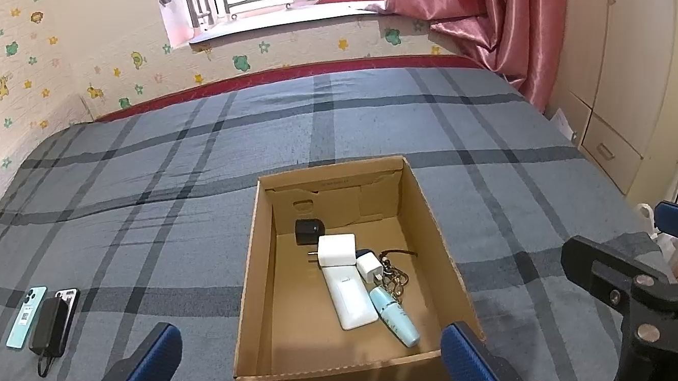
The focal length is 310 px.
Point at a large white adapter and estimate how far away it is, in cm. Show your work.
Position in the image: (337, 249)
Edges: (331, 234), (333, 266)
Size in the image = sqrt((333 - 331)^2 + (266 - 234)^2) = 32 px
Real size ≈ 4.4 cm
Depth = focal length * real size / size in the image = 310 * 4.4 / 32 = 42.6 cm
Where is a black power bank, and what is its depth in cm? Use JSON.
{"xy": [51, 324], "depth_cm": 39.6}
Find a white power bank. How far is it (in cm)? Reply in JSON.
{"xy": [349, 297], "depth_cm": 38.5}
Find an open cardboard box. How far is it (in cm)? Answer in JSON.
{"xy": [262, 356], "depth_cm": 31.9}
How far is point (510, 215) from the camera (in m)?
0.459
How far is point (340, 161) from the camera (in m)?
0.635
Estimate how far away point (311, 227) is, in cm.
47.0
